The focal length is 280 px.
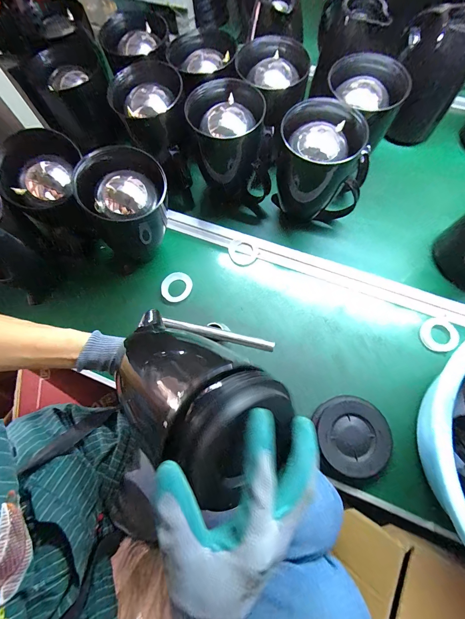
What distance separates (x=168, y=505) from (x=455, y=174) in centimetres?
93.0

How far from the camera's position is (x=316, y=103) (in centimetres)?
44.6

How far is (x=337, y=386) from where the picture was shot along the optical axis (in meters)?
0.474

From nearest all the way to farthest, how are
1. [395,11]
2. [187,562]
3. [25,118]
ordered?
[187,562] → [25,118] → [395,11]

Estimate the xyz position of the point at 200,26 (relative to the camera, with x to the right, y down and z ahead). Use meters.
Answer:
(-0.097, -0.858, 0.843)

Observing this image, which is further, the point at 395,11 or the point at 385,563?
the point at 395,11

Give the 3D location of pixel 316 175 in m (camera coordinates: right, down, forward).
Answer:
(0.147, -0.235, 0.486)

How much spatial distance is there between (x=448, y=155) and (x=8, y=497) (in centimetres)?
101.6

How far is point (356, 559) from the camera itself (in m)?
0.391

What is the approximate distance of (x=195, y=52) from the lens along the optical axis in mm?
520

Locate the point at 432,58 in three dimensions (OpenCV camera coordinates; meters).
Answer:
(0.377, -0.475, 0.525)

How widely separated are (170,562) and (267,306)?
397 millimetres

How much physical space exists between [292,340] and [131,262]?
14.17 inches

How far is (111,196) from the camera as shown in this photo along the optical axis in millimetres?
430

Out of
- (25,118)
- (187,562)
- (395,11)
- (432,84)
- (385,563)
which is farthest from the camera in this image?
(395,11)

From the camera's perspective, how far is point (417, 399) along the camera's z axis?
1.496ft

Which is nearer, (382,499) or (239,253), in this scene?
(382,499)

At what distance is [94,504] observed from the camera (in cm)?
35.8

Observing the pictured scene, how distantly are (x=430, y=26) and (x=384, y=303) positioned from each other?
52.4cm

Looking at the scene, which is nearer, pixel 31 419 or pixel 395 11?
pixel 31 419

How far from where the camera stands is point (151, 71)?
0.502 metres

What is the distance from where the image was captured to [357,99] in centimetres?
48.8

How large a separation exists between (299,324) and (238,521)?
1.184 feet
